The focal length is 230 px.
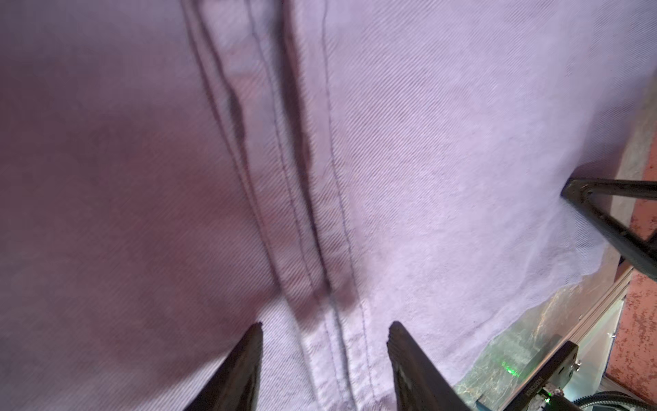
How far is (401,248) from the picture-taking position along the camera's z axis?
0.116 metres

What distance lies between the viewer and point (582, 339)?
35.4 centimetres

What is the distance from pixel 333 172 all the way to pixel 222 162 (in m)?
0.041

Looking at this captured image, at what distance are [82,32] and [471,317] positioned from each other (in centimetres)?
22.7

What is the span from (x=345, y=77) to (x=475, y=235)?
11.4 cm

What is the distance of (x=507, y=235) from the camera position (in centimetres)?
15.1

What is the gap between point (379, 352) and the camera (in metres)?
0.138

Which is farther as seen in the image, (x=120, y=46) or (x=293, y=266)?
(x=293, y=266)

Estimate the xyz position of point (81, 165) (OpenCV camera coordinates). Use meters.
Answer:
(-0.070, -0.010, 0.065)

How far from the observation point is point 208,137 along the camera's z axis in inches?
3.03

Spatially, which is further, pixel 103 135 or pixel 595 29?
pixel 595 29

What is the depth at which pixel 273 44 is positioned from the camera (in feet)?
0.229

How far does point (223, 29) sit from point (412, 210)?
9.6 cm

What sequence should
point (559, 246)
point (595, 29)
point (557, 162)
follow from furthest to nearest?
point (559, 246) → point (557, 162) → point (595, 29)

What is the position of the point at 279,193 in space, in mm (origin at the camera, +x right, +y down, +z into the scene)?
(-18, -4, 90)

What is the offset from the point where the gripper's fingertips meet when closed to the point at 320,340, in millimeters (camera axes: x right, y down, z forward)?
(-2, 15, 25)

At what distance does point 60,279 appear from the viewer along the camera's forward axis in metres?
0.071

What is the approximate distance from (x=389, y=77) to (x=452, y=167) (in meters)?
0.052

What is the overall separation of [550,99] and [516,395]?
13.11 inches

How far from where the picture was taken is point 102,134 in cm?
6.5

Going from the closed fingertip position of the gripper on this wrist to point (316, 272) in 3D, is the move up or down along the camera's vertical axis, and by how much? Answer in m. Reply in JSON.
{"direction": "up", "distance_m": 0.021}

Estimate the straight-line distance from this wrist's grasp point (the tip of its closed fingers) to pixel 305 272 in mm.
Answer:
26

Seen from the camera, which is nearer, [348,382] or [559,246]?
[348,382]

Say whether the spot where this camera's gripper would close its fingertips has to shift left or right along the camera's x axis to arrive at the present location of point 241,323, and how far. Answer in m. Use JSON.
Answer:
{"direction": "left", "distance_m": 0.036}

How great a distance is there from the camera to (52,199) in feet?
0.214

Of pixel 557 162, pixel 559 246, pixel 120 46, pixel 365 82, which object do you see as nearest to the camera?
pixel 120 46

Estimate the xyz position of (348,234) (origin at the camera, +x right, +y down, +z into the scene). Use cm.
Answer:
(1.0, 1.3, 10.5)
